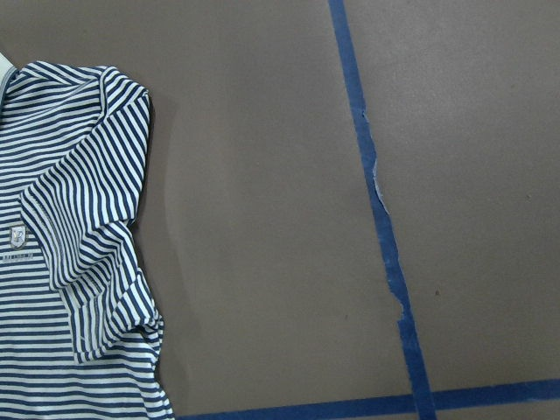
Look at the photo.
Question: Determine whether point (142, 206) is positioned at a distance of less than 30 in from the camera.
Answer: Yes

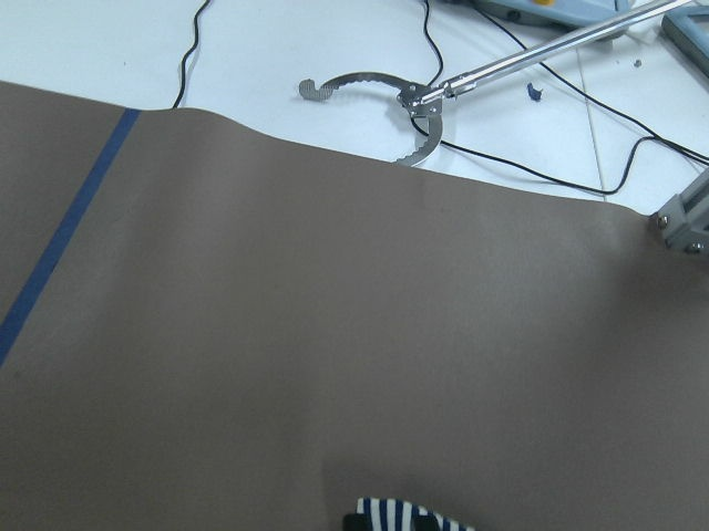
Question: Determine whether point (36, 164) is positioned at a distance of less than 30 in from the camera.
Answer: Yes

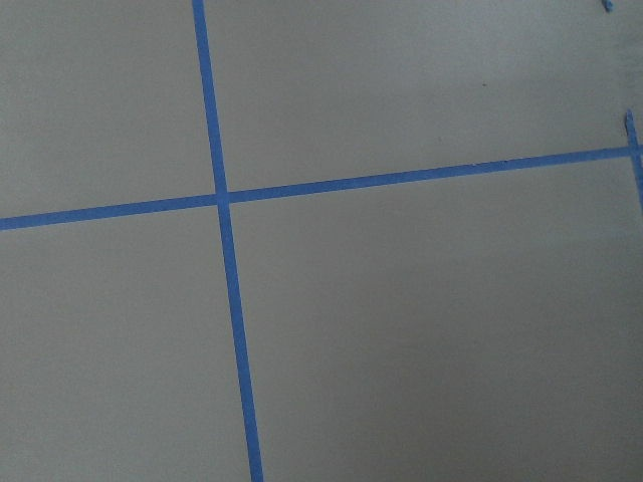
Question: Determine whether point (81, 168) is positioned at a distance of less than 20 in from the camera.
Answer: Yes

